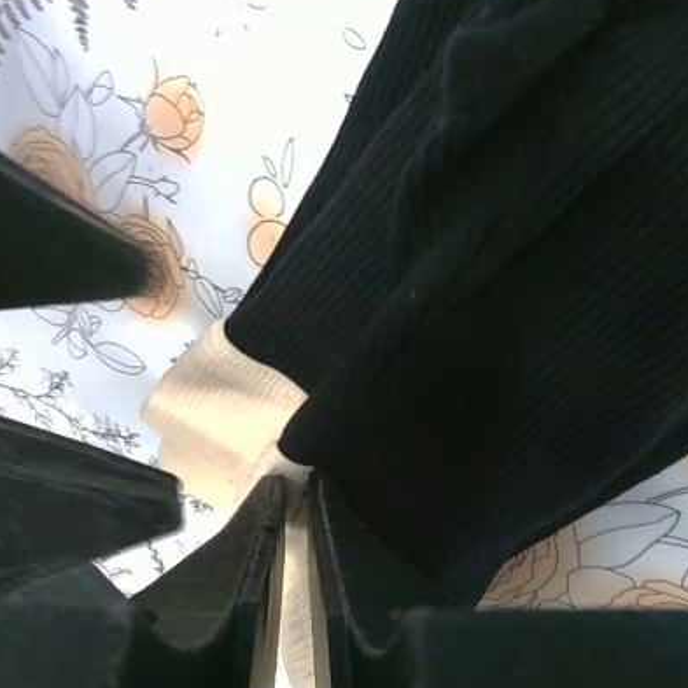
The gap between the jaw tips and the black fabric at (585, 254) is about 76 millimetres.
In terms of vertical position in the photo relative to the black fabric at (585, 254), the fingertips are further down.
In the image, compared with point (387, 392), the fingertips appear lower.
